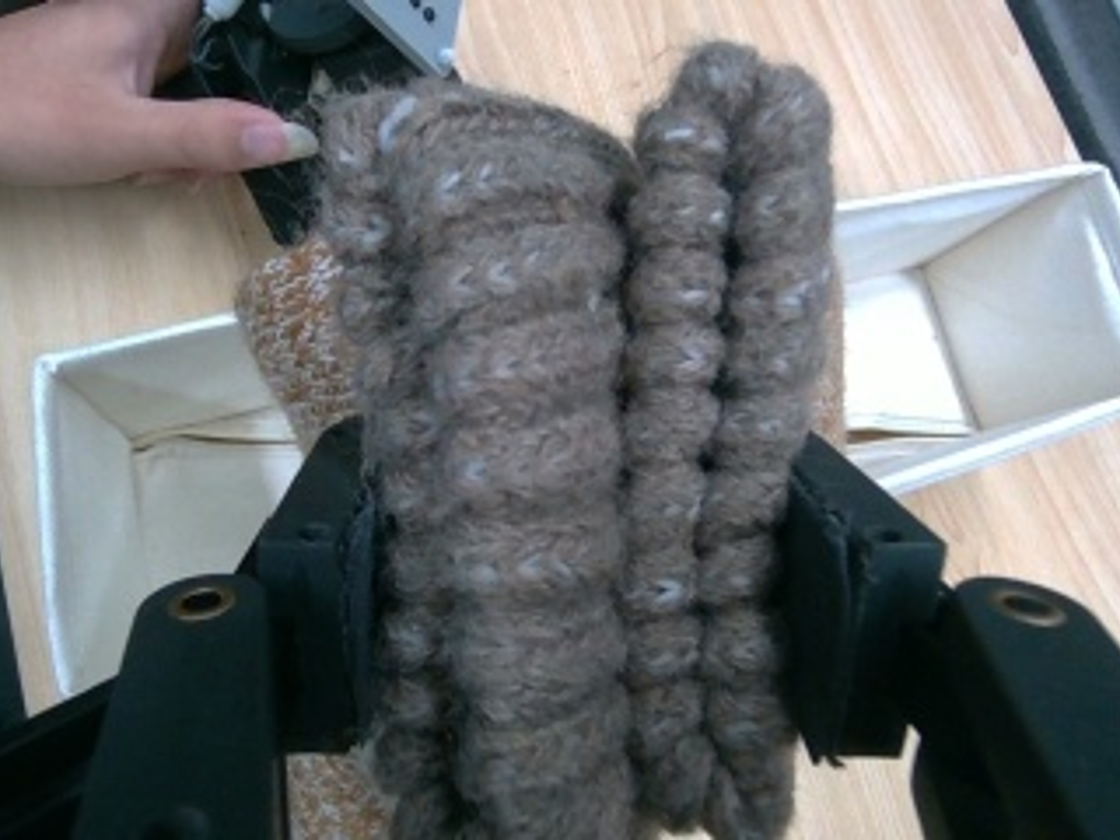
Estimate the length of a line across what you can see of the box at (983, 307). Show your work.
Actual size: about 10.4 cm
Endpoints: (943, 191), (1031, 446)
Size in pixels = sqrt((1031 - 943)^2 + (446 - 191)^2) = 270 px
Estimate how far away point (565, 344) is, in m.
0.074
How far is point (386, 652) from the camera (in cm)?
8.0
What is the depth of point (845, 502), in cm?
7.7
